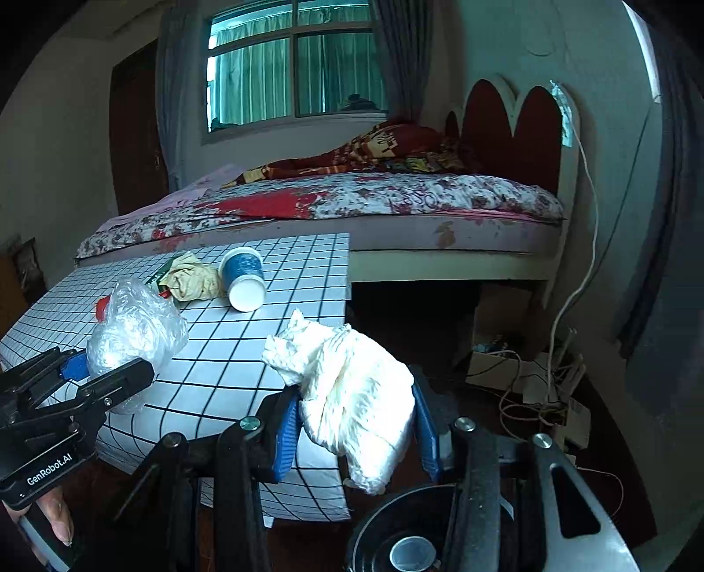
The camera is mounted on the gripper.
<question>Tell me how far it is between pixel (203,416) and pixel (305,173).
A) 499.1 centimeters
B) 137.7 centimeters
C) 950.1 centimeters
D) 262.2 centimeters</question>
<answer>B)</answer>
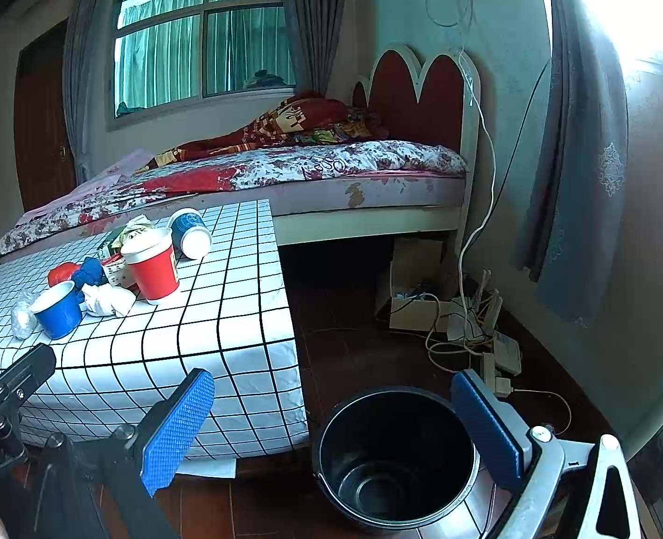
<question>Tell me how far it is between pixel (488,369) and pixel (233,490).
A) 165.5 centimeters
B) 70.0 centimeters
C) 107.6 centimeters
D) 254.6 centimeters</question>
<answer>B)</answer>
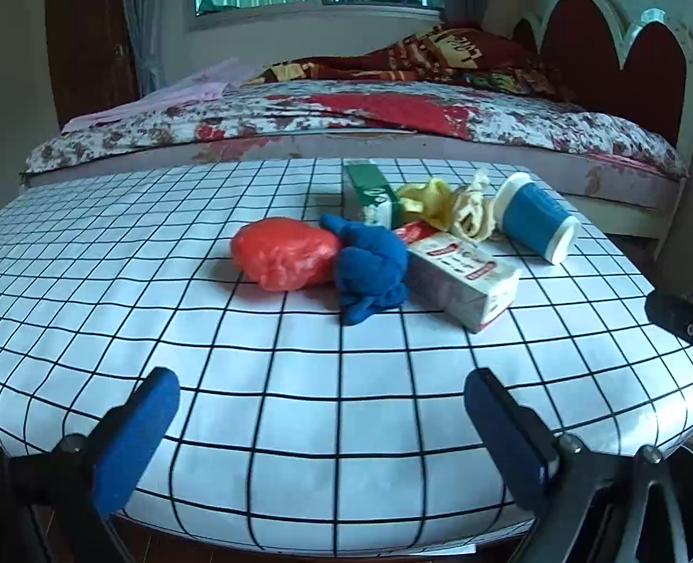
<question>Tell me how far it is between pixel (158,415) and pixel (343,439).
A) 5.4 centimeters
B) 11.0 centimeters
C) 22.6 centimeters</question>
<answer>B)</answer>
